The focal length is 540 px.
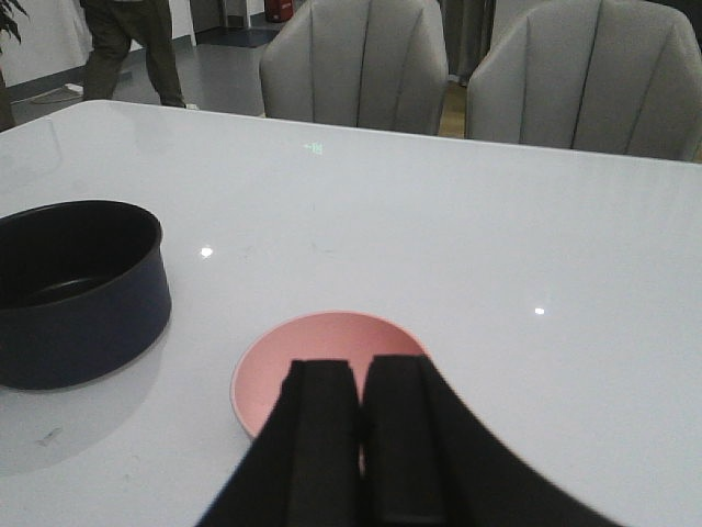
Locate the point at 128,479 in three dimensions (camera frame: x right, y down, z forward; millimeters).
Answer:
(-145, 151, 360)

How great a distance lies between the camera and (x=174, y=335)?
0.48 meters

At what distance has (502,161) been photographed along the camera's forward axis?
2.629 feet

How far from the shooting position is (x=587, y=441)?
1.251 feet

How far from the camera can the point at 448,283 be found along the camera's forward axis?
543 millimetres

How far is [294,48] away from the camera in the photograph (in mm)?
1364

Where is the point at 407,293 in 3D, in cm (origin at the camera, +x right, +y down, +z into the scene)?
(5.9, 4.2, 53.0)

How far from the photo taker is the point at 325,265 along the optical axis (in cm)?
57.4

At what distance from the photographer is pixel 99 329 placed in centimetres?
41.0

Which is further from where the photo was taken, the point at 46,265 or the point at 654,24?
the point at 654,24

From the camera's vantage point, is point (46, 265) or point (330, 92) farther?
point (330, 92)

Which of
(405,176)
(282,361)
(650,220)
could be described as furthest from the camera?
(405,176)

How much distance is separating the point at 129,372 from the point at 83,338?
53mm

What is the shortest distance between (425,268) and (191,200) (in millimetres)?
333

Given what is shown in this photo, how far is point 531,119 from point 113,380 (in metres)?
1.08

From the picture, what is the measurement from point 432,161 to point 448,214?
0.543 ft

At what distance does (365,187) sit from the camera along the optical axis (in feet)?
2.42

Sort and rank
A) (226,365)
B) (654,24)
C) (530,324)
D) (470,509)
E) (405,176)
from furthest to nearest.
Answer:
(654,24)
(405,176)
(530,324)
(226,365)
(470,509)

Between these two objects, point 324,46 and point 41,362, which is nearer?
point 41,362

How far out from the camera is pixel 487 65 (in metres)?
1.18

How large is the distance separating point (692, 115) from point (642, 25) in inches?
8.93

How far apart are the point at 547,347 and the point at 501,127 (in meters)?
0.86

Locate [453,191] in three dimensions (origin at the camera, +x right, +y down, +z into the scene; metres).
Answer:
(0.141, -0.079, 0.723)
